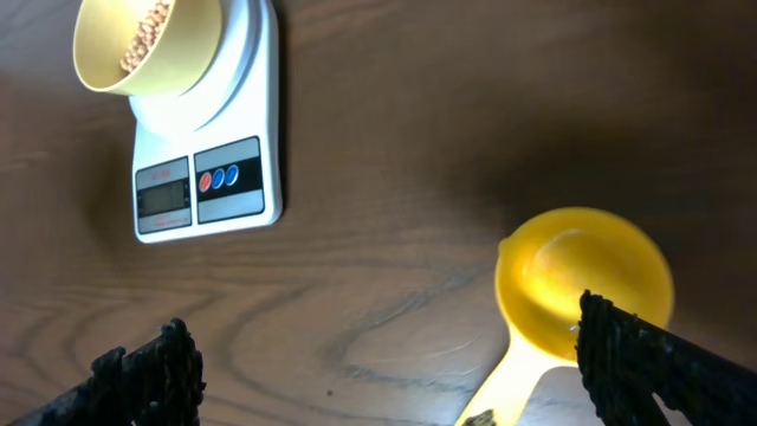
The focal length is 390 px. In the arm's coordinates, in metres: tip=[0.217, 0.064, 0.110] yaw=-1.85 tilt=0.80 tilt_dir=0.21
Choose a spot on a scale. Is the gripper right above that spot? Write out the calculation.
Scale: pixel (206, 185)
Spot straight below the gripper: (477, 330)
Gap right in the picture: about -0.192 m
Gap up in the picture: about 0.101 m
Picture right, in the arm's axes = (cos(yaw), sin(yaw)) = (cos(-1.85), sin(-1.85)) = (-0.276, -0.961)
Picture up, in the arm's axes = (-sin(yaw), cos(yaw)) = (0.961, -0.276)
Move = gap right * picture right + gap up * picture up = -0.192 * (-0.276, -0.961) + 0.101 * (0.961, -0.276) = (0.150, 0.157) m
New position = tip + move = (0.217, 0.064) + (0.150, 0.157) = (0.367, 0.221) m
Distance to move = sqrt(0.150^2 + 0.157^2) = 0.217 m
Lined up (within 0.02 m)? 0.217 >= 0.02, so no
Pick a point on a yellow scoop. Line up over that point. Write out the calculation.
Yellow scoop: pixel (576, 250)
Spot straight below the gripper: (477, 330)
Gap right in the picture: about 0.051 m
Gap up in the picture: about 0.037 m
Picture right, in the arm's axes = (cos(yaw), sin(yaw)) = (cos(-1.85), sin(-1.85)) = (-0.276, -0.961)
Picture up, in the arm's axes = (-sin(yaw), cos(yaw)) = (0.961, -0.276)
Move = gap right * picture right + gap up * picture up = 0.051 * (-0.276, -0.961) + 0.037 * (0.961, -0.276) = (0.021, -0.059) m
New position = tip + move = (0.217, 0.064) + (0.021, -0.059) = (0.238, 0.005) m
Distance to move = sqrt(0.021^2 + (-0.059)^2) = 0.063 m
Already lined up (within 0.02 m)? 0.063 >= 0.02, so no
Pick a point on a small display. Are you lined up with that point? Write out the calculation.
Small display: pixel (161, 197)
Spot straight below the gripper: (477, 330)
Gap right in the picture: about -0.245 m
Gap up in the picture: about 0.099 m
Picture right, in the arm's axes = (cos(yaw), sin(yaw)) = (cos(-1.85), sin(-1.85)) = (-0.276, -0.961)
Picture up, in the arm's axes = (-sin(yaw), cos(yaw)) = (0.961, -0.276)
Move = gap right * picture right + gap up * picture up = -0.245 * (-0.276, -0.961) + 0.099 * (0.961, -0.276) = (0.163, 0.208) m
New position = tip + move = (0.217, 0.064) + (0.163, 0.208) = (0.380, 0.272) m
Distance to move = sqrt(0.163^2 + 0.208^2) = 0.264 m
Lined up (within 0.02 m)? 0.264 >= 0.02, so no
